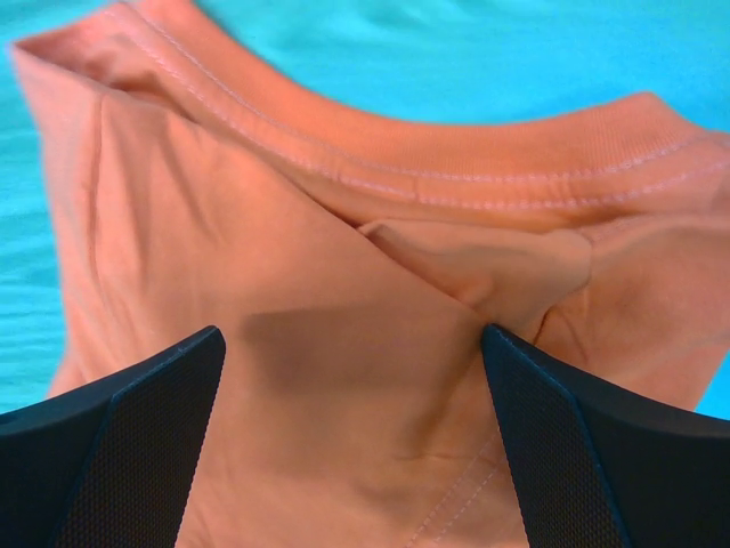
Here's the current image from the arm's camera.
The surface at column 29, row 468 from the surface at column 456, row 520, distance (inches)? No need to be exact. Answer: About 5 inches
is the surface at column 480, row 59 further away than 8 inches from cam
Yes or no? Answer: No
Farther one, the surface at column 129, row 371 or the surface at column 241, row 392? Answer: The surface at column 241, row 392
